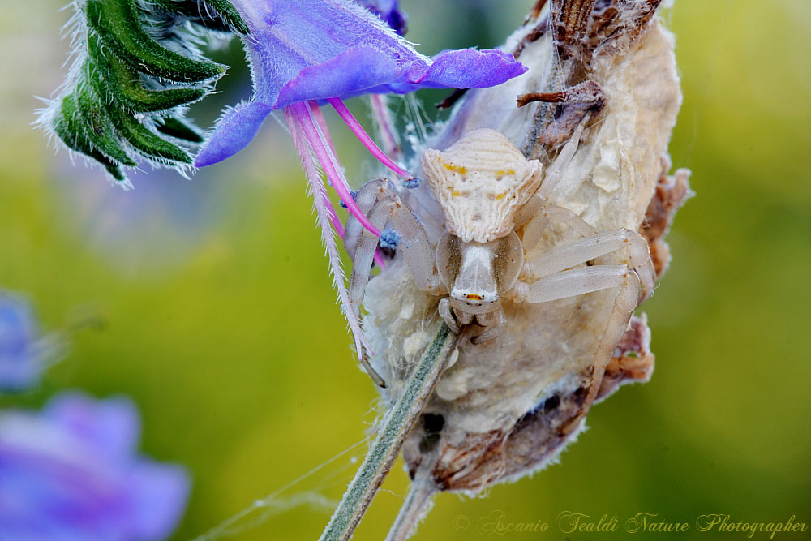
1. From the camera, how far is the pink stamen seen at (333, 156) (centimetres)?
5.2 cm.
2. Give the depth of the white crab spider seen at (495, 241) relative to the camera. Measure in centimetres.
5.1 cm.
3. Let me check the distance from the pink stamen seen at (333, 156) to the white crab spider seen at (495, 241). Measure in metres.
0.008 m.
